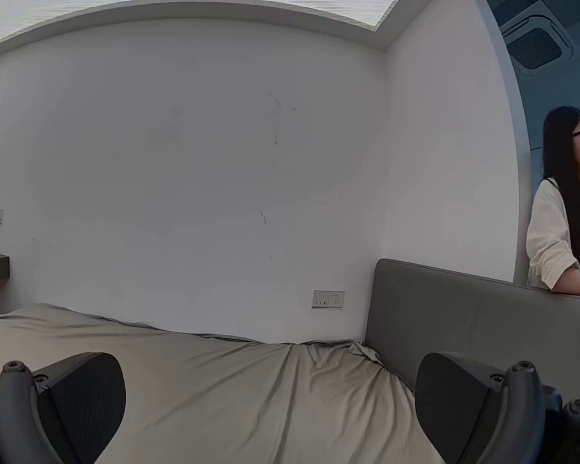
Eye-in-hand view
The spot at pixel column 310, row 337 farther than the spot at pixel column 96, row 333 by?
It's 40.0 cm deeper.
